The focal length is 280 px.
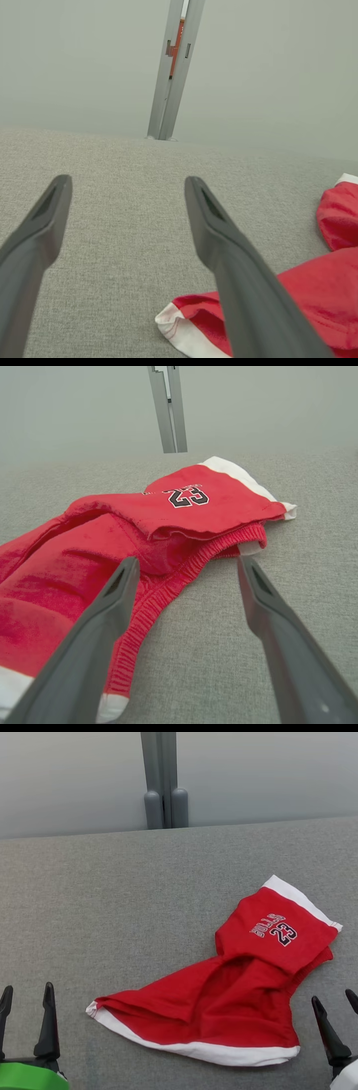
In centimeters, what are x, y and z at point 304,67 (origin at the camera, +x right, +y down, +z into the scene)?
(33.3, -30.5, 80.7)

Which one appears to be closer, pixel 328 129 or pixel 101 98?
pixel 101 98

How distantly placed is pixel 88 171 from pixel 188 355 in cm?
22.5

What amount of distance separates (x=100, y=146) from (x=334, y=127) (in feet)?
2.665

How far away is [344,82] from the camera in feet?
2.835

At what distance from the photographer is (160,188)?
33.5cm

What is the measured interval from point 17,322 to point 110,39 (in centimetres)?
70.2

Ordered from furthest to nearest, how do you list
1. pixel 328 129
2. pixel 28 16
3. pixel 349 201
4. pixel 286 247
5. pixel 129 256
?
pixel 328 129 > pixel 28 16 > pixel 349 201 > pixel 286 247 > pixel 129 256

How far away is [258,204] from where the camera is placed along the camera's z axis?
0.356m

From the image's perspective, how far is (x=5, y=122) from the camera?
2.189 feet

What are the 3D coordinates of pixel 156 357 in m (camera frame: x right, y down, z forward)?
(-0.015, 0.119, 0.184)

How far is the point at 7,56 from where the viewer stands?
0.588 metres

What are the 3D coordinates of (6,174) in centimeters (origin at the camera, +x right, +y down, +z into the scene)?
(-20.1, -0.5, 28.9)

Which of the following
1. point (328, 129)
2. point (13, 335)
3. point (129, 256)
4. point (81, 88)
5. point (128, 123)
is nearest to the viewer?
point (13, 335)

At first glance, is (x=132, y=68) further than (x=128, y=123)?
No

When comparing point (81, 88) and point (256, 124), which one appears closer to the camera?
point (81, 88)

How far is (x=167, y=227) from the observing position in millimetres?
281

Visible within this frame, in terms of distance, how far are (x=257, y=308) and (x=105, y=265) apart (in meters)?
0.185

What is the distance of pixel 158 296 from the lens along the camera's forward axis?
21.8 cm

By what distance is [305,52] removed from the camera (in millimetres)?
785

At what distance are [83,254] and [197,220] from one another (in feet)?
0.557

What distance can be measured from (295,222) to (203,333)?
189 millimetres

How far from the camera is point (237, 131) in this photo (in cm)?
87.1
